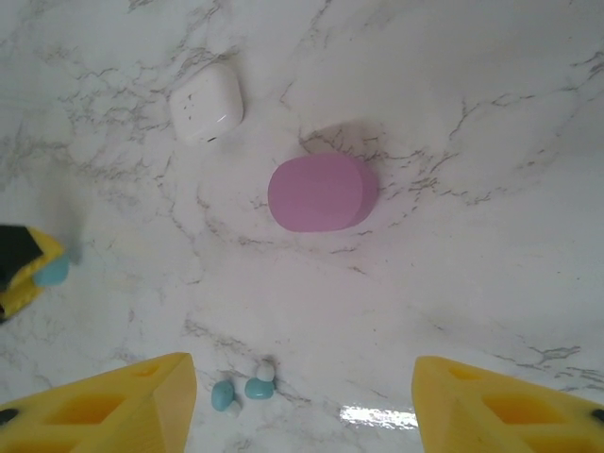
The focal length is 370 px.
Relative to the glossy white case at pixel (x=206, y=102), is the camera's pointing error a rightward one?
yes
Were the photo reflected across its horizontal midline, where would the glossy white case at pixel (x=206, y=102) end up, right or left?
left
